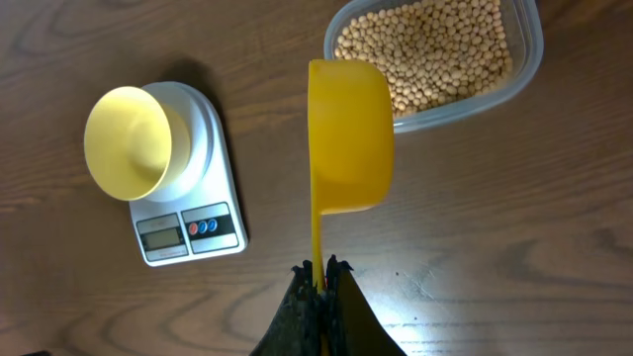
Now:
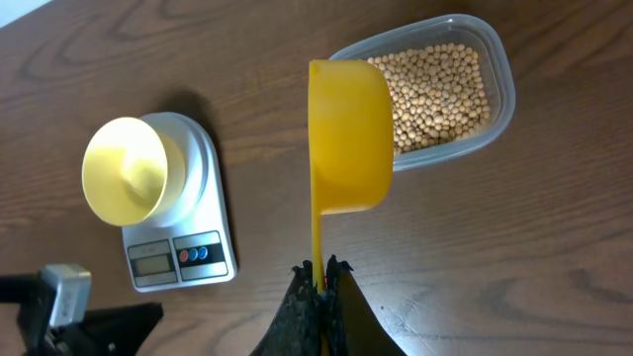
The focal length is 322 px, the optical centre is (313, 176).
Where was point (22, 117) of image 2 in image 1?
[19, 94]
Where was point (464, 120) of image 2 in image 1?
[484, 74]
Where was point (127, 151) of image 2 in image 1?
[128, 124]
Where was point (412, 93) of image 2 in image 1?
[428, 47]
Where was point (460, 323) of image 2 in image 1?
[478, 287]
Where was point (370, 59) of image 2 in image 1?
[381, 12]
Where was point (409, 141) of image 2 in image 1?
[426, 99]
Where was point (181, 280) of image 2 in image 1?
[192, 253]
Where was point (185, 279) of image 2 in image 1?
[196, 252]
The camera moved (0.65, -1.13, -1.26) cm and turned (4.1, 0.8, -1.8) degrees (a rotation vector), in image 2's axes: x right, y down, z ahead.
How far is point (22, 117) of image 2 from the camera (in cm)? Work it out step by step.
Match in image 1: (19, 94)
Lens distortion: small
Without the rotation = (19, 94) rotated by (-4.1, -0.8, 1.8) degrees = (18, 108)
Disparity in y = 108 - 117 = -9 px, too small to triangulate
Estimated depth ≈ 52.1 cm
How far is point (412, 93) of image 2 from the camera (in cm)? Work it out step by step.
Match in image 1: (428, 47)
Lens distortion: small
Without the rotation = (428, 47) rotated by (-4.1, -0.8, 1.8) degrees = (424, 77)
Disparity in y = 77 - 93 = -16 px
Pixels from centre = 77 - 176 = -99 px
Depth = (focal length * move down - pixels from centre * move ahead) / disparity = (322 * (-1.13) - (-99) * (-1.26)) / (-16) = (-363.86 - 124.74) / (-16) = -488.6 / (-16) = 30.5 cm
